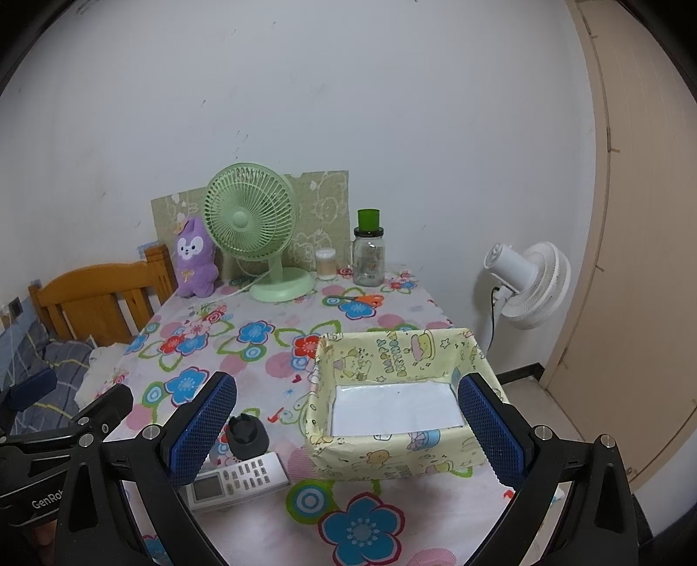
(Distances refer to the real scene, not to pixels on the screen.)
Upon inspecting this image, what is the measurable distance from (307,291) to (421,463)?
1.641ft

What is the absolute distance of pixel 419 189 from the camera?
70.5cm

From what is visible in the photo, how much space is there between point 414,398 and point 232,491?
0.261m

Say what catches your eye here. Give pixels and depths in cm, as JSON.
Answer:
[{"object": "yellow patterned box", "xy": [394, 348], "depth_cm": 33.5}, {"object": "black round holder", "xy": [247, 436], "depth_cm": 29.3}, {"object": "white remote", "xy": [238, 479], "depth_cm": 22.6}]

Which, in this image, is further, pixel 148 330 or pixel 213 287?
pixel 213 287

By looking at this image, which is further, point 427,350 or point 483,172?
point 483,172

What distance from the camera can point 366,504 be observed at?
220 millimetres

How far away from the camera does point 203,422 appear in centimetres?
7.7

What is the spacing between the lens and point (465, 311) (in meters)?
0.920

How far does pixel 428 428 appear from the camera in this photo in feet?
0.978

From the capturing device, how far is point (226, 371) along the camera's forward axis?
40.8 cm

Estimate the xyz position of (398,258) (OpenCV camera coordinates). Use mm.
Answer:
(157, -121, 798)

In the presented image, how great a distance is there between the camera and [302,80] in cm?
52.6

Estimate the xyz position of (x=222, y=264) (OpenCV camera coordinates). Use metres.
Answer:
(-0.369, -0.101, 0.736)

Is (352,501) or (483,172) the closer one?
(352,501)

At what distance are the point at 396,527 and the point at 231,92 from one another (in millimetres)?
913

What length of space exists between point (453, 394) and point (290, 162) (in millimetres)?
650

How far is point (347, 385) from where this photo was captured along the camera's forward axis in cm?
36.0
